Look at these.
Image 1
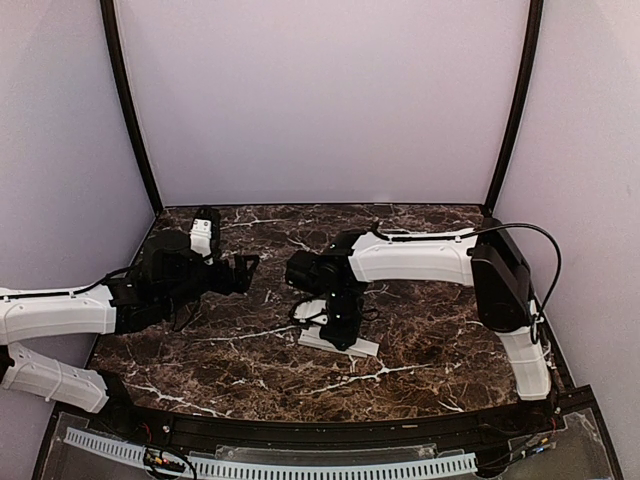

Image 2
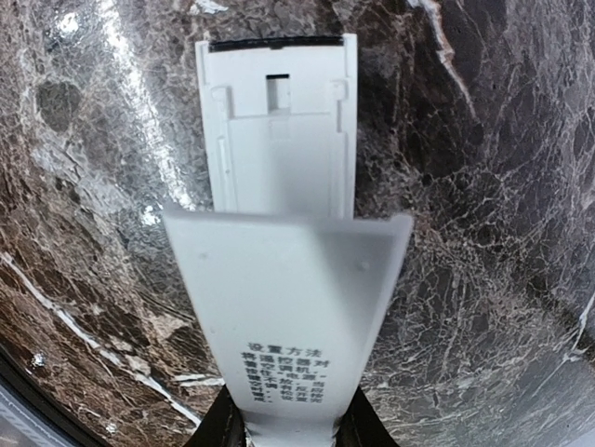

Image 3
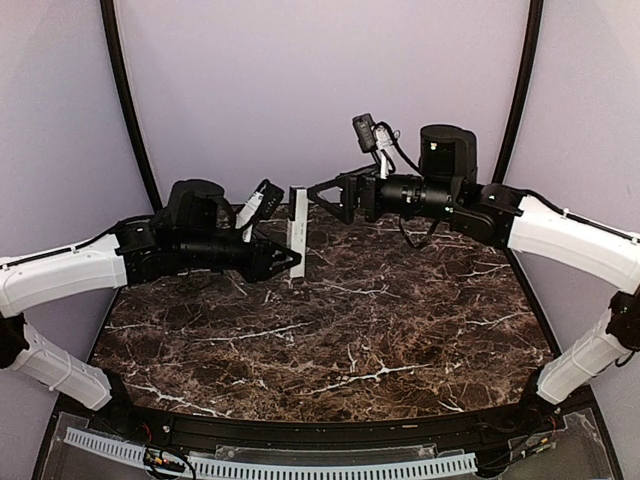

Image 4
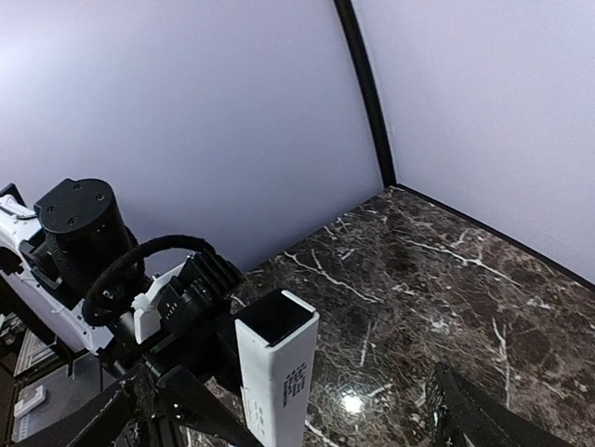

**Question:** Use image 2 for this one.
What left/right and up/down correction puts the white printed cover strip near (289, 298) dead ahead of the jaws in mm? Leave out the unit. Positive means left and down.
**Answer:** [0, -59]

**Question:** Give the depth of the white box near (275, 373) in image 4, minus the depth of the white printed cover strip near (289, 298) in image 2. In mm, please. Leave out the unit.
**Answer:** 80

